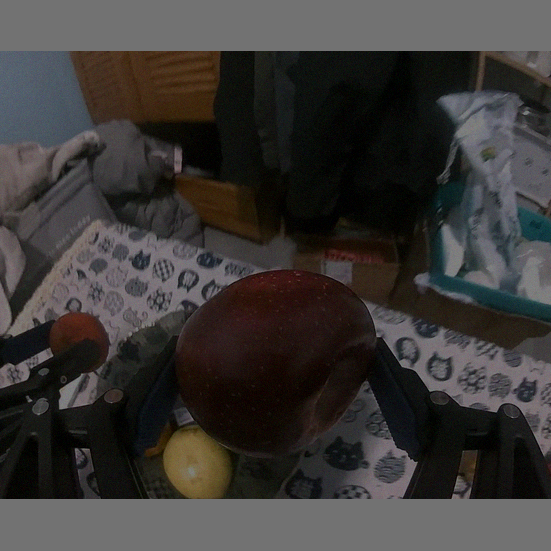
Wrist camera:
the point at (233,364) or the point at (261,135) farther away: The point at (261,135).
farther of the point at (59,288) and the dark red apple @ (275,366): The point at (59,288).
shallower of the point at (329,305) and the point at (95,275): The point at (329,305).
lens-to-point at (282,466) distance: 9.0 in.
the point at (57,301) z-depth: 14.8 in.
